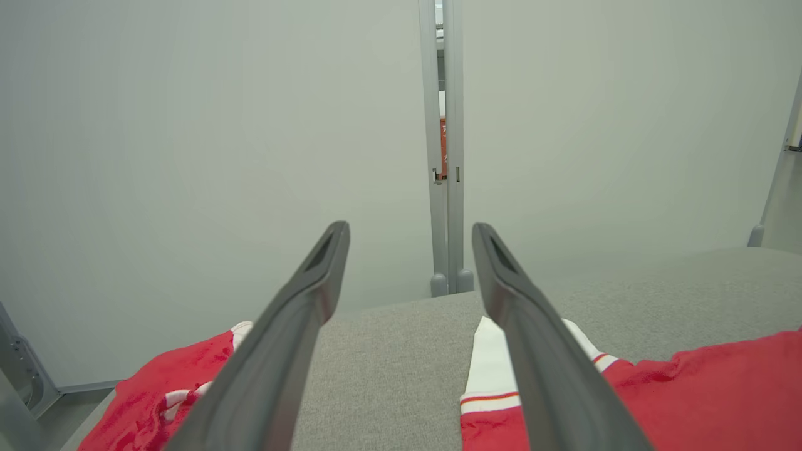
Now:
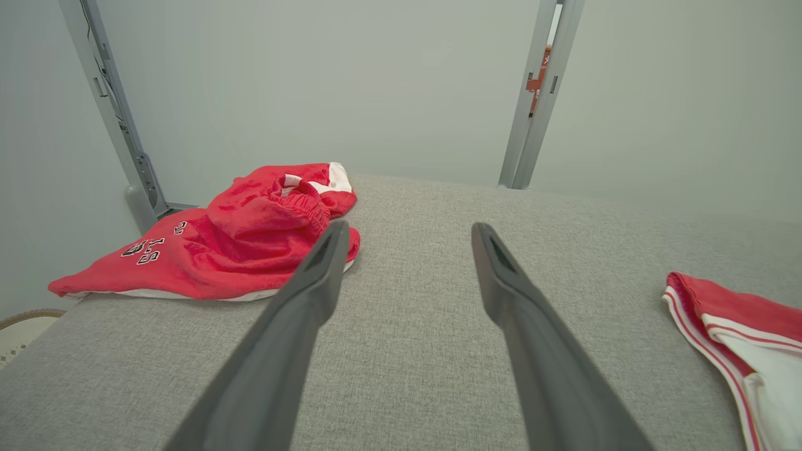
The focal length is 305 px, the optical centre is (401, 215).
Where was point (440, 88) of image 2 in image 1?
[352, 200]
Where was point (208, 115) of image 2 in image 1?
[96, 277]
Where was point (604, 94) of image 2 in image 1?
[504, 174]
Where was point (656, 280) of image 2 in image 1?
hidden
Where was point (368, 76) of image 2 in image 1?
[274, 203]
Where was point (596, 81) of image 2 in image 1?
[493, 165]
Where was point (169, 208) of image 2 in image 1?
[61, 394]
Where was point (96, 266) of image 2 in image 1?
out of view
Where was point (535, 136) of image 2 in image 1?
[455, 223]
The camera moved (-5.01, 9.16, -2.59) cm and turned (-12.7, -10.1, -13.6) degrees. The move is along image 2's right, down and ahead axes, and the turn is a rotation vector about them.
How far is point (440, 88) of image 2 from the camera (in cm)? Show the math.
Match in image 1: (352, 200)
Lens distortion: small
Corrected for the turn = (352, 200) rotated by (12.7, 10.1, 13.6) degrees = (418, 126)
Shift in y = 126 - 88 = 38 px
Pixels from centre = 126 - 215 = -89 px
Depth = (focal length * move down - pixels from centre * move ahead) / shift = (305 * 9.16 - (-89) * (-2.59)) / 38 = (2793.8 - 230.51) / 38 = 2563.29 / 38 = 67.5 cm
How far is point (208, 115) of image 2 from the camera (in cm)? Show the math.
Match in image 1: (96, 277)
Lens distortion: too large to triangulate
Depth by eye ~ 76.1 cm
